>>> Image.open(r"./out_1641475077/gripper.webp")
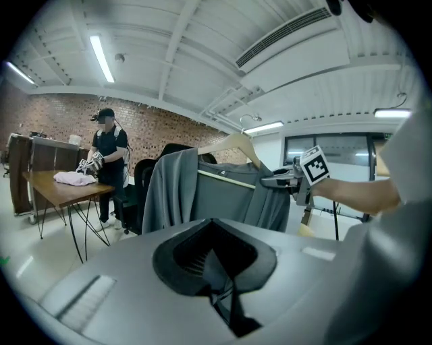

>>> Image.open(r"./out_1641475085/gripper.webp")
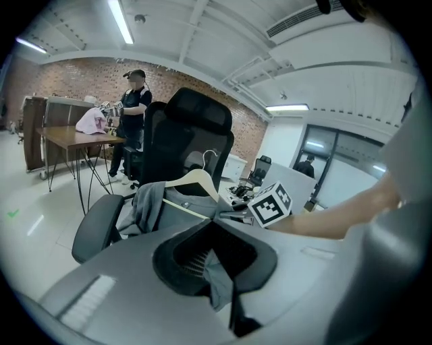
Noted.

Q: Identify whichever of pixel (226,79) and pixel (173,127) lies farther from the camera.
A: Pixel (226,79)
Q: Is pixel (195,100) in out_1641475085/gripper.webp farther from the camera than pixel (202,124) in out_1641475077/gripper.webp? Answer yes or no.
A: No
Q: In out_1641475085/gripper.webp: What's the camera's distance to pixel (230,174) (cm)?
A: 311 cm
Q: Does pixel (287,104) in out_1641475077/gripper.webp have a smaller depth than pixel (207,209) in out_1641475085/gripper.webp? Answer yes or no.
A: No
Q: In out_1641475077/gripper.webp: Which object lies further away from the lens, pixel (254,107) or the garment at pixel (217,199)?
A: Pixel (254,107)
